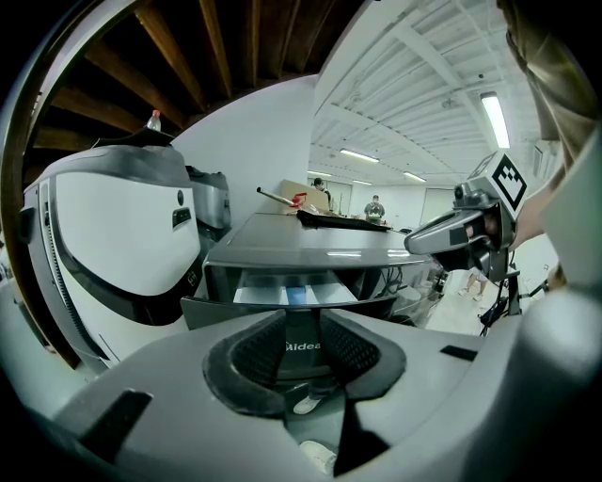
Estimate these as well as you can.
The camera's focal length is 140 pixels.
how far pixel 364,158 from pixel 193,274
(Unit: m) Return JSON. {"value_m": 4.08}
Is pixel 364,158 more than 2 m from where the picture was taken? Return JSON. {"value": true}
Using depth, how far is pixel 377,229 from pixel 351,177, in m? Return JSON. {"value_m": 4.64}
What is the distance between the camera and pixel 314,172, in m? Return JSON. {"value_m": 4.22}
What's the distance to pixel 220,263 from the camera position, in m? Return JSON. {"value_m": 0.15}
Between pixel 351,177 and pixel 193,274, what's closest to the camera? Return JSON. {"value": "pixel 193,274"}
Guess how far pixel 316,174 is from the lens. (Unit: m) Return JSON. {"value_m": 4.27}
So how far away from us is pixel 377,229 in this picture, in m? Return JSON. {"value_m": 0.50}
